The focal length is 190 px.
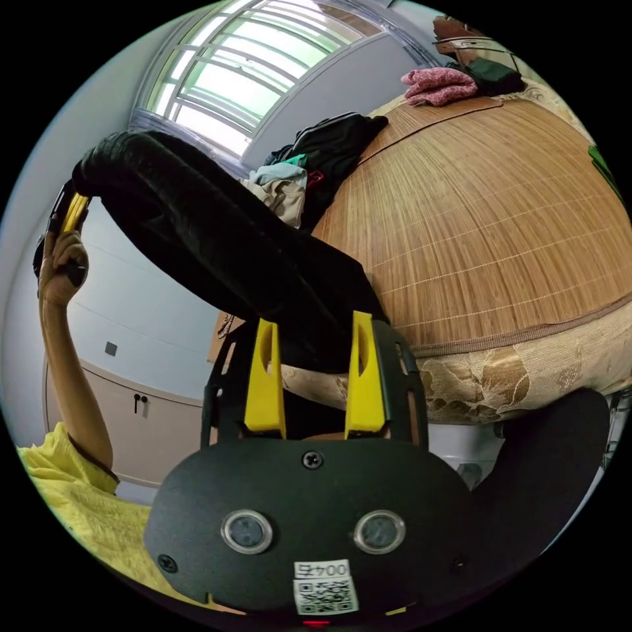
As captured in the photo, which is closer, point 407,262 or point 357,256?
point 407,262

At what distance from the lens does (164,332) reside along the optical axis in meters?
1.539

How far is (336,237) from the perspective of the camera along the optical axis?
1.830 ft

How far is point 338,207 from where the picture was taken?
2.037ft

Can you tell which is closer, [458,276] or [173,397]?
[458,276]

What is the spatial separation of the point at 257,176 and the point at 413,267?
81.3cm

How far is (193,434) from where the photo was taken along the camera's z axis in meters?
1.479

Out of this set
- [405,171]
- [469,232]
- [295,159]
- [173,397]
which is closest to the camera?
[469,232]

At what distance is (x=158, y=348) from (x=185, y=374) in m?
0.389

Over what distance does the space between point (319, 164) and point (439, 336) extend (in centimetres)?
84.3

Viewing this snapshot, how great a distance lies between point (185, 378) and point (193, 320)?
634 mm

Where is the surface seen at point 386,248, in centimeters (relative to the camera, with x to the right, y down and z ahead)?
(16.5, -16.2, 37.8)

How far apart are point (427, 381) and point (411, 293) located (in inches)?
5.96

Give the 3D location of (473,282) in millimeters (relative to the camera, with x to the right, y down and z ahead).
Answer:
(247, -59, 217)

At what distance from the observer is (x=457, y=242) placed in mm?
251

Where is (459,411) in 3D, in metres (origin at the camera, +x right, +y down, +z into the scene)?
(0.213, 0.132, 0.199)

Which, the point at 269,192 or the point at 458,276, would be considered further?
the point at 269,192

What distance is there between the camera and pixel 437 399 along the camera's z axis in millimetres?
220

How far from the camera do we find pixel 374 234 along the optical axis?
427 millimetres

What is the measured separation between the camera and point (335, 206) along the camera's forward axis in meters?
0.648

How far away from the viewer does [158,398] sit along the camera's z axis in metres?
1.349

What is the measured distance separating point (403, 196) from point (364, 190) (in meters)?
0.203

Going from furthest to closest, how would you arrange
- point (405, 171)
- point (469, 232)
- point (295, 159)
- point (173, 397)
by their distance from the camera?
point (173, 397), point (295, 159), point (405, 171), point (469, 232)
